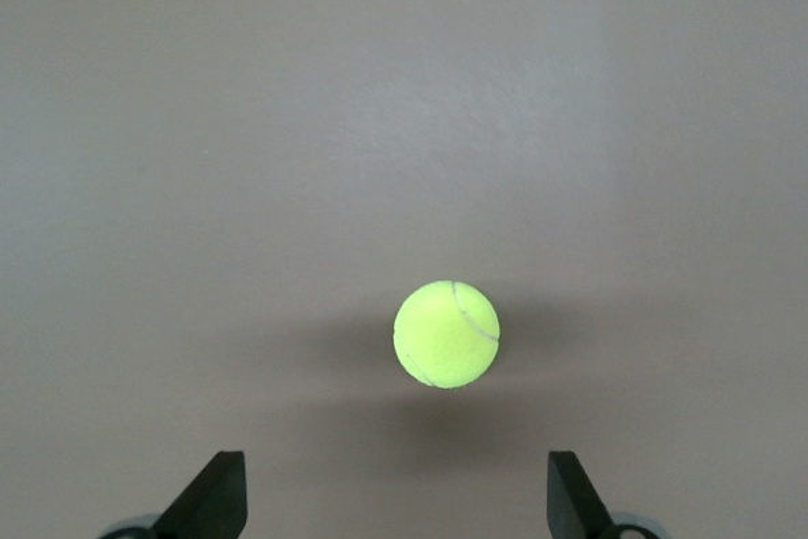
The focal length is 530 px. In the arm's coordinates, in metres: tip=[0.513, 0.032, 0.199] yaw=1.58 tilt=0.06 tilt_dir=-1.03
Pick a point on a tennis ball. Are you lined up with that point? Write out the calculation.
Tennis ball: pixel (446, 327)
Spot straight below the gripper: (427, 331)
Gap right in the image ≈ 0.012 m
Gap up in the image ≈ 0.003 m
Image right, in the arm's axes = (cos(yaw), sin(yaw)) = (cos(1.58), sin(1.58)) = (-0.009, 1.000)
Image up, in the arm's axes = (-sin(yaw), cos(yaw)) = (-1.000, -0.009)
Move = gap right × image right + gap up × image up = 0.012 × (-0.009, 1.000) + 0.003 × (-1.000, -0.009) = (-0.003, 0.012) m
New position = tip + move = (0.513, 0.032) + (-0.003, 0.012) = (0.510, 0.044) m
Distance to move = √((-0.003)² + 0.012²) = 0.012 m
Lined up (within 0.02 m)? 0.012 < 0.02, so yes
